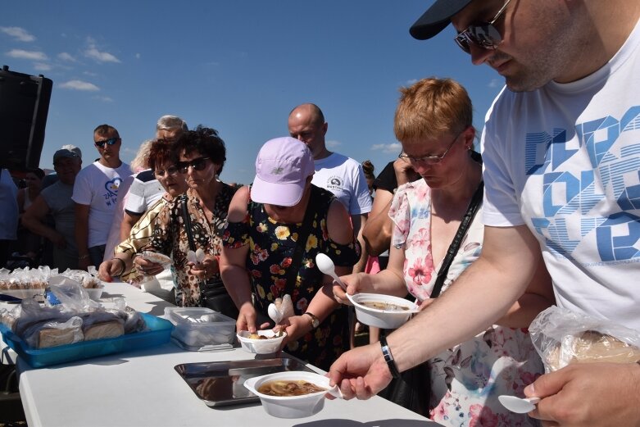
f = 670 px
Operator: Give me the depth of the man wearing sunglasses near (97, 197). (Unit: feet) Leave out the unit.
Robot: 12.3
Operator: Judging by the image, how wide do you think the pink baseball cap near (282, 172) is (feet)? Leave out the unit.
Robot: 0.5
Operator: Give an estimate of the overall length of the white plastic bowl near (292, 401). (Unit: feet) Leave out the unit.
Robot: 0.6
